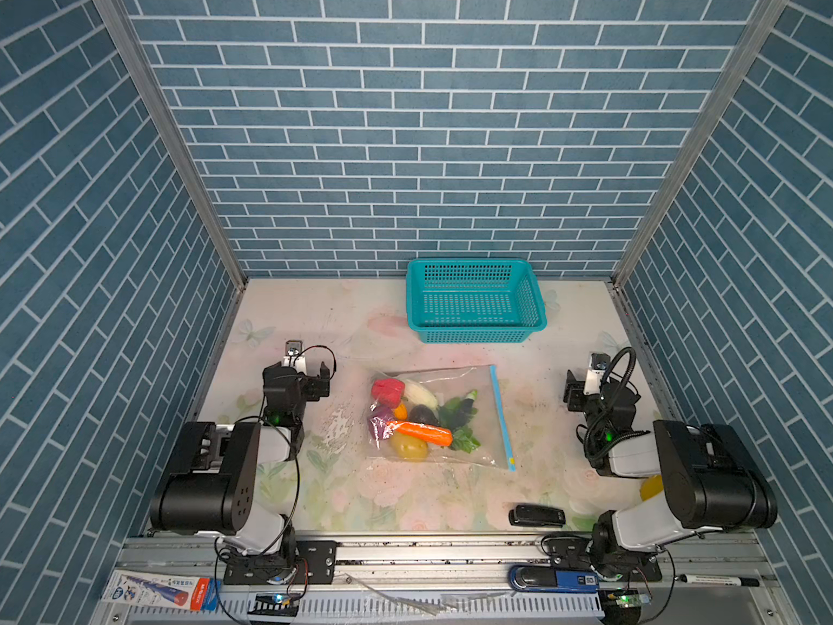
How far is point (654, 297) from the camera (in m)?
1.102
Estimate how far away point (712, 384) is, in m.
0.890
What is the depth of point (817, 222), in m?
0.654
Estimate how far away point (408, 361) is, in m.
1.044
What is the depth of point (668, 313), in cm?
104.5
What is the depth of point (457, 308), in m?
1.165
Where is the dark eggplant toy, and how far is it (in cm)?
(459, 416), 94.1 cm
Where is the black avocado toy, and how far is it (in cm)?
(420, 413), 89.5 cm
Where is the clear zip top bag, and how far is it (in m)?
(416, 415), 0.891 m
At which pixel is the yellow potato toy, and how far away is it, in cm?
(410, 450), 85.3 cm
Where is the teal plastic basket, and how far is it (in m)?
(449, 300), 1.185 m
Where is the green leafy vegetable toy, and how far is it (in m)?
(463, 440), 0.854 m
